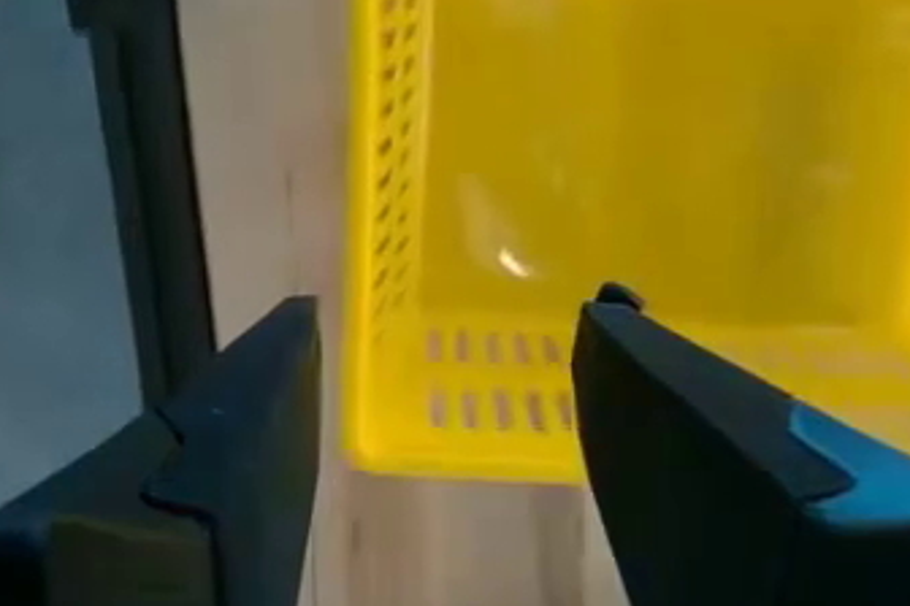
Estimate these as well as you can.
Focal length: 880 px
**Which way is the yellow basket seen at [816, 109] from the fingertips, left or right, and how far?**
3.7 inches right

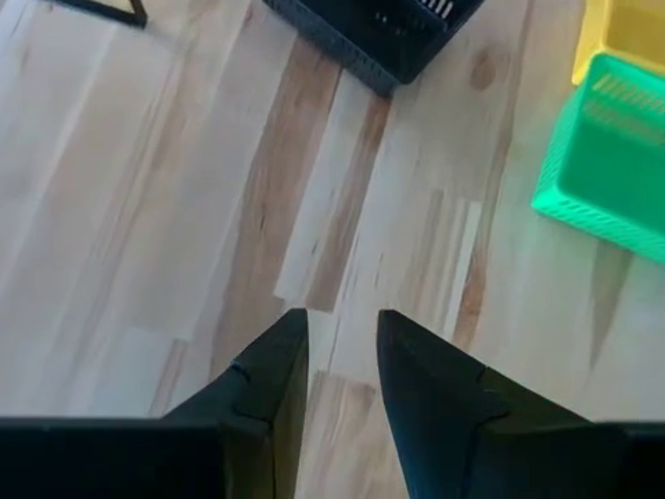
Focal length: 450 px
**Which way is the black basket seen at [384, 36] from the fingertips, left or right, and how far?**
1.8 inches right

